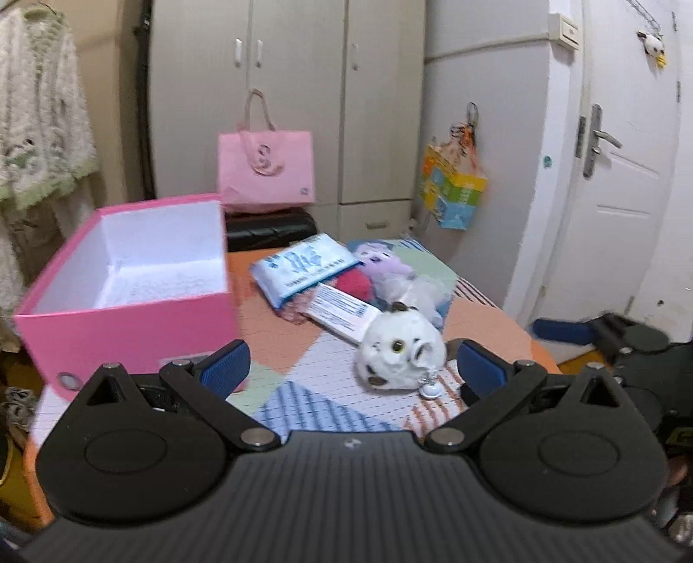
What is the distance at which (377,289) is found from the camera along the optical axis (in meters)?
0.391

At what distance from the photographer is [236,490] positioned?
41 millimetres

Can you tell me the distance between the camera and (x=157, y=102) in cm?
83.9

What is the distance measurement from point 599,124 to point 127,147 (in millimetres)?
1627

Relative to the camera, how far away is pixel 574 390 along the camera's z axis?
0.069 m

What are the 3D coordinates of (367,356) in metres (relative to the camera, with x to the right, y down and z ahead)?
(0.015, 0.075, 0.266)

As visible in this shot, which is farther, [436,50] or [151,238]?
[436,50]

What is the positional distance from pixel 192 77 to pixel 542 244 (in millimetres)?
1233

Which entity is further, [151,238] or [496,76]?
[496,76]

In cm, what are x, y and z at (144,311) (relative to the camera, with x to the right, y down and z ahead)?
(-15.2, 3.2, 20.2)

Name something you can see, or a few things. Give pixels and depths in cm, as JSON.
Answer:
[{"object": "colourful bag", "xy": [455, 190], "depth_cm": 93.7}, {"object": "patchwork tablecloth", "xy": [302, 389], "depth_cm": 28.1}, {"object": "white plush cat", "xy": [400, 351], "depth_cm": 25.9}, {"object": "black case", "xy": [269, 229], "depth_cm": 98.9}, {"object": "white door", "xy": [614, 173], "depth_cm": 75.2}, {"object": "pink tote bag", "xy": [265, 171], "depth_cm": 99.0}]

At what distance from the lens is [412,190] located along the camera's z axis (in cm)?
138.0

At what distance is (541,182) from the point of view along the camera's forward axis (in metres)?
0.743

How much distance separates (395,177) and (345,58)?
535mm

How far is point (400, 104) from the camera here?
3.838ft

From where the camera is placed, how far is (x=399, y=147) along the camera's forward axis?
1260mm

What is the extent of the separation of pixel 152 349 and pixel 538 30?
3.367 feet

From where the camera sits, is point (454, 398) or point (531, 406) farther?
point (454, 398)
